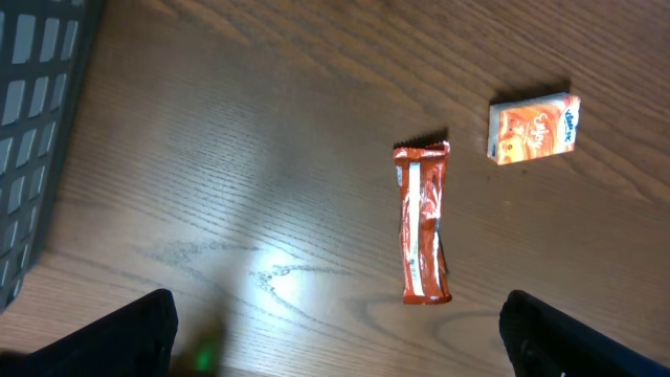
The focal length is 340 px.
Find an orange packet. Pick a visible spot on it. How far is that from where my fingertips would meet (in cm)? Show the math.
Where the fingertips would meet: pixel (334, 309), depth: about 9.5 cm
Orange packet: pixel (534, 124), depth: about 29.6 cm
Ahead = object depth - fingertip depth = 29.6 - 9.5 = 20.1 cm
Right of the fingertips: about 17.4 cm
Down from the fingertips: about -9.1 cm
Straight-line distance = sqrt(ahead^2 + right^2 + down^2) = sqrt(20.1^2 + 17.4^2 + (-9.1)^2) = 28.1 cm
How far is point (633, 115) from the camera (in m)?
0.34
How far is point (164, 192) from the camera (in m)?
0.32
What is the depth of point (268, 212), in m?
0.33
